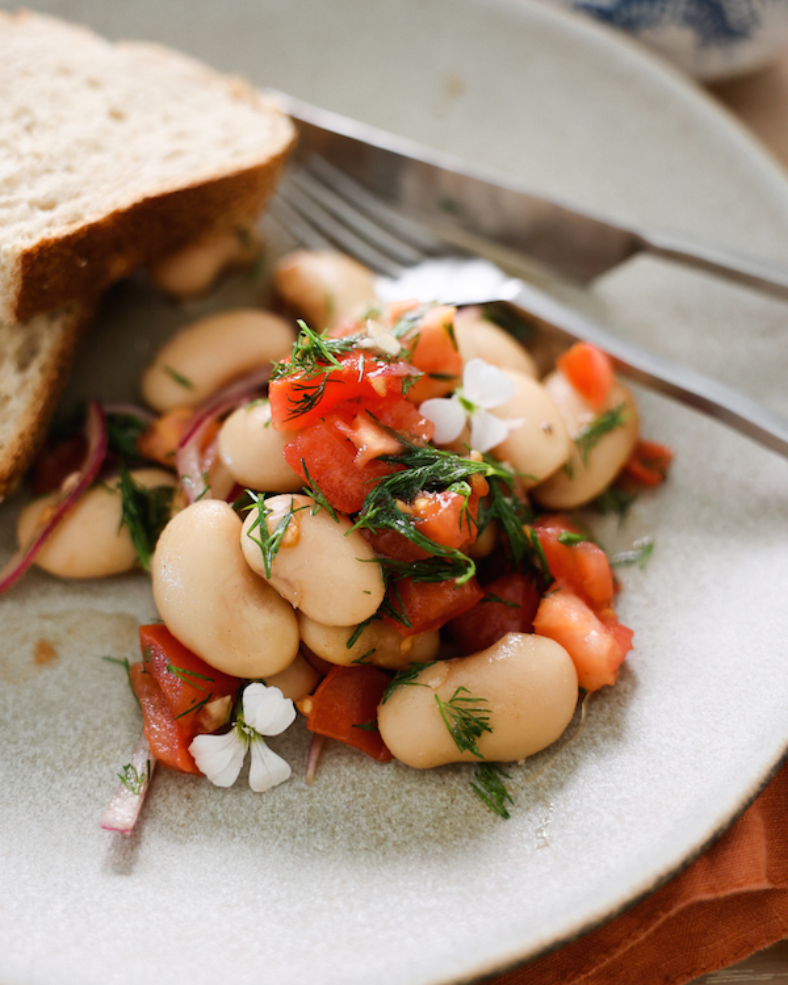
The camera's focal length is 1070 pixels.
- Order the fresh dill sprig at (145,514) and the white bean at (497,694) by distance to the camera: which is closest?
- The white bean, it seems.
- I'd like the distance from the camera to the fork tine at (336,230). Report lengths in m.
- I'd estimate 0.211 m.
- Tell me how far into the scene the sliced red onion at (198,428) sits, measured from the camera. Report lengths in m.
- Its depth is about 0.178 m.
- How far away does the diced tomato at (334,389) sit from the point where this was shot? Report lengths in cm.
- Around 15.3 cm.
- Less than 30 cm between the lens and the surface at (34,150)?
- yes
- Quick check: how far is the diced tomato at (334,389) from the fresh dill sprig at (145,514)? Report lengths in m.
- Estimated: 0.043 m.
